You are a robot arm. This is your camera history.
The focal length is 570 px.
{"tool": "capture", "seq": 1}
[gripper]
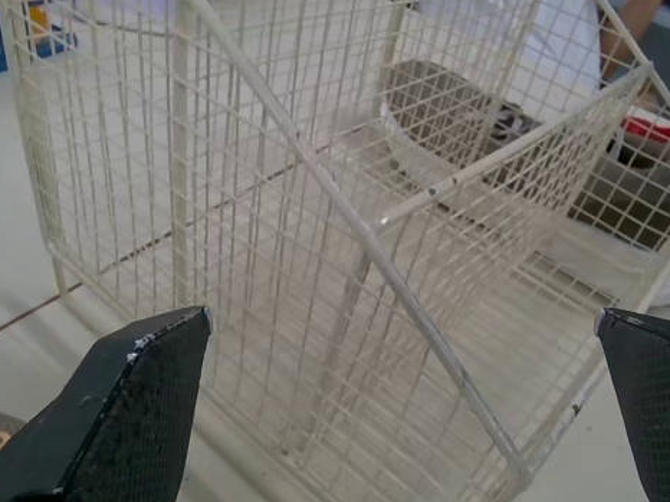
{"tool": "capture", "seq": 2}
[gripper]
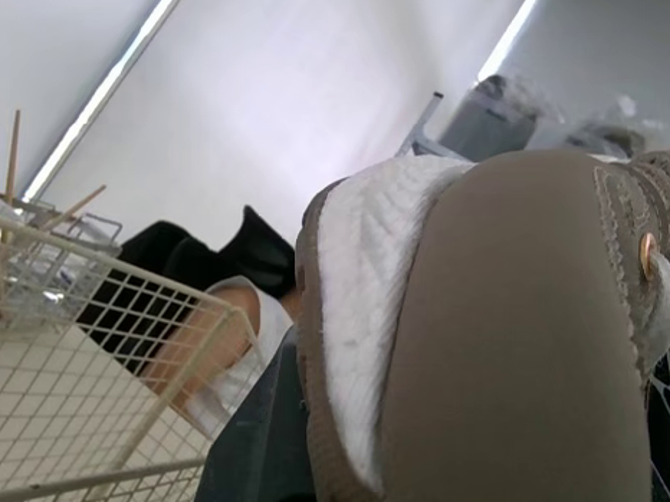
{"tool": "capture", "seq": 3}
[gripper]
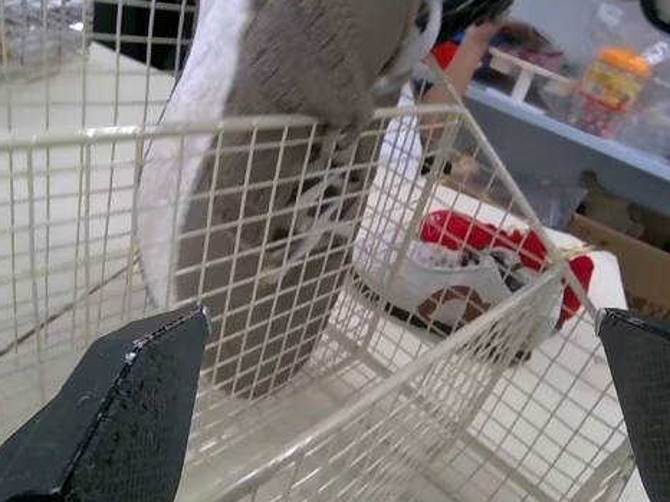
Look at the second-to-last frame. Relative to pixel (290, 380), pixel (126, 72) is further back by 962 mm.
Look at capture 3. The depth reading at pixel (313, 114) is 198 mm.
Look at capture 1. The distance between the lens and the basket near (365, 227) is 127 mm.
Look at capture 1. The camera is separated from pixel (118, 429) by 64 mm.
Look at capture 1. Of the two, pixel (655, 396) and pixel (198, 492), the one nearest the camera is pixel (655, 396).
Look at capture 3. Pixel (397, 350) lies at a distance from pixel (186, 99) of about 247 mm.
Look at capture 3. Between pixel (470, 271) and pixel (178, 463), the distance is 351 mm.
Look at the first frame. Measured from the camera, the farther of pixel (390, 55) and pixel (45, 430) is pixel (390, 55).
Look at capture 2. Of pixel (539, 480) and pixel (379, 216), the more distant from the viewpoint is pixel (379, 216).
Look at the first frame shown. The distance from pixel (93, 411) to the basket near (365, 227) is 77 mm.
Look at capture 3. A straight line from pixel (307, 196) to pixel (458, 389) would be 153 mm long.
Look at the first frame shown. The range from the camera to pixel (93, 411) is 62 mm.
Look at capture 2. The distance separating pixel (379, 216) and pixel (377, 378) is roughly 24 mm.
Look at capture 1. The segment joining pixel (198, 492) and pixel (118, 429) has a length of 175 mm.
